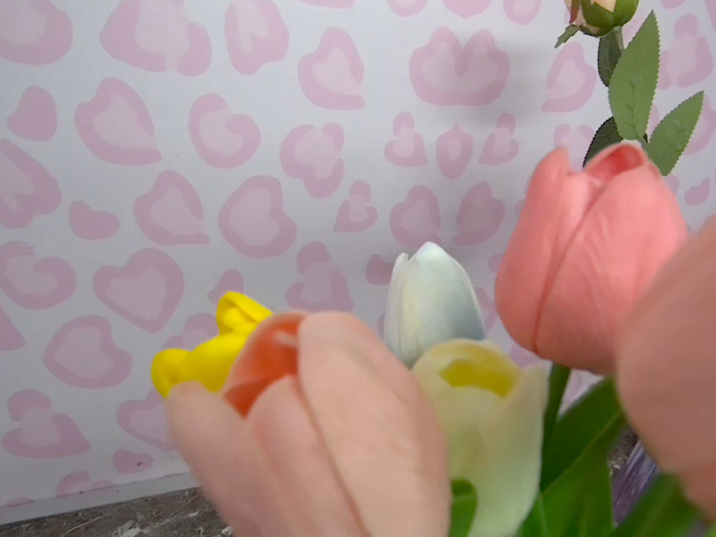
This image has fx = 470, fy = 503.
the surface at 271,149 depth estimate: 42 centimetres
farther target (the surface at 118,128, the surface at 595,210): the surface at 118,128
proximity winner the surface at 114,60 vs the surface at 480,17: the surface at 114,60
